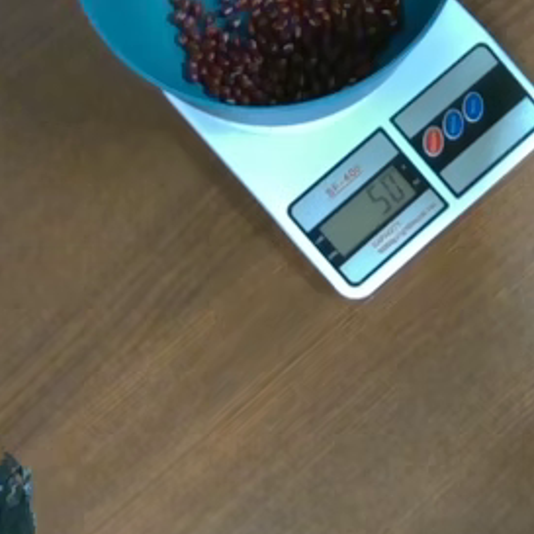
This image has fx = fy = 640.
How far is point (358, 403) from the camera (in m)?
0.34
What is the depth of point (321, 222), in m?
0.33
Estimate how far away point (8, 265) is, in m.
0.35
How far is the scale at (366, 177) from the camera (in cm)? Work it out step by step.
Real size ≈ 15.2 cm
Opposite edges: (261, 203), (474, 18)
Size in pixels = sqrt((474 - 261)^2 + (203 - 18)^2) = 282 px
Depth = focal length * real size / size in pixels = 640 * 15.2 / 282 = 34.5 cm
